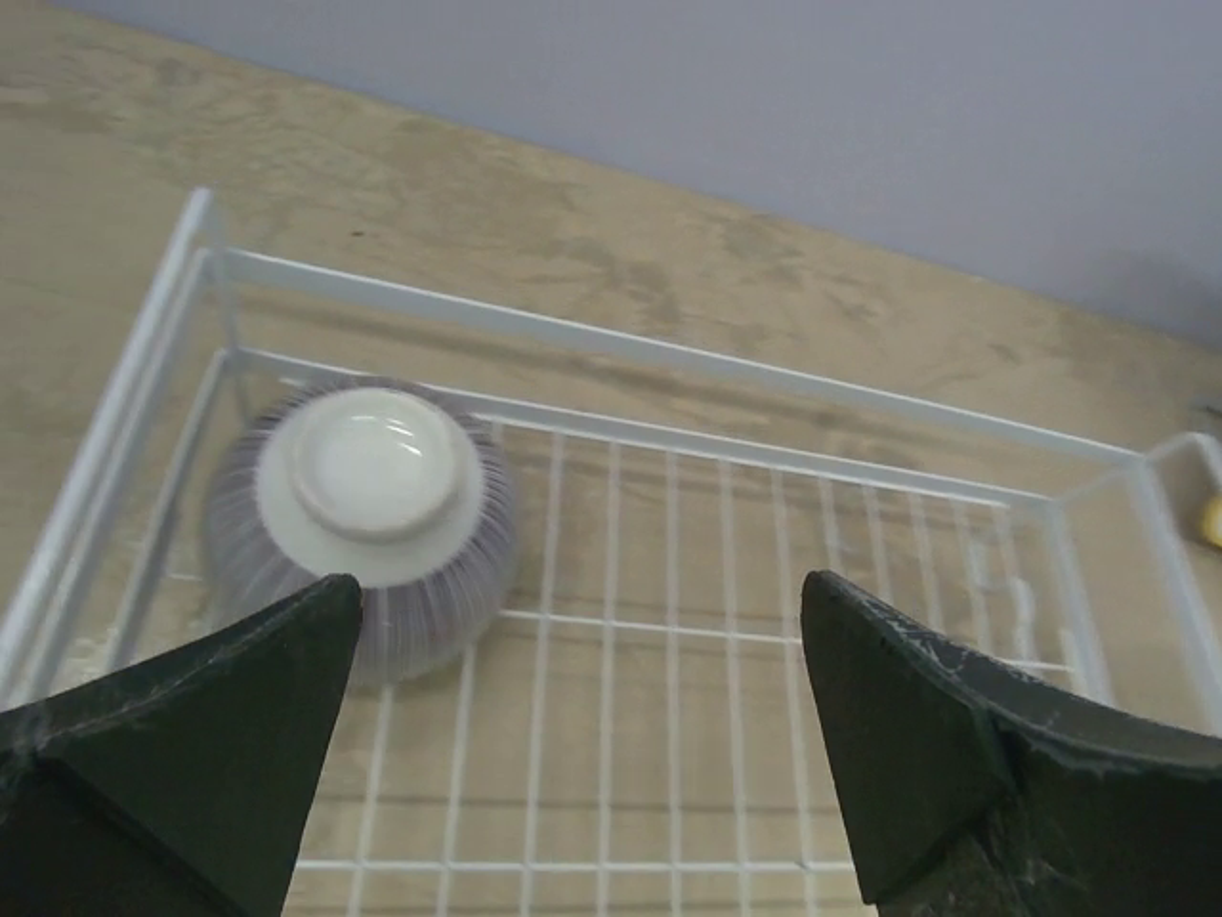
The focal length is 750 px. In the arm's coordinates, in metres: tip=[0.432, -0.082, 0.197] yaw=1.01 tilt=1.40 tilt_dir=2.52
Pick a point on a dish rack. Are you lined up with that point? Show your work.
Dish rack: pixel (617, 755)
Going straight down, the gripper lands at: (447, 753)
Error right in the image: about 0.070 m
Error up in the image: about 0.004 m
Image right, in the arm's axes = (cos(yaw), sin(yaw)) = (cos(1.01), sin(1.01)) = (0.532, 0.847)
Image up, in the arm's axes = (-sin(yaw), cos(yaw)) = (-0.847, 0.532)
Move = error right * image right + error up * image up = 0.070 * (0.532, 0.847) + 0.004 * (-0.847, 0.532) = (0.034, 0.061) m
Goal = tip + move = (0.432, -0.082) + (0.034, 0.061) = (0.466, -0.021) m
Distance to move = sqrt(0.034^2 + 0.061^2) = 0.070 m
Lined up (within 0.02 m)? 0.070 >= 0.02, so no
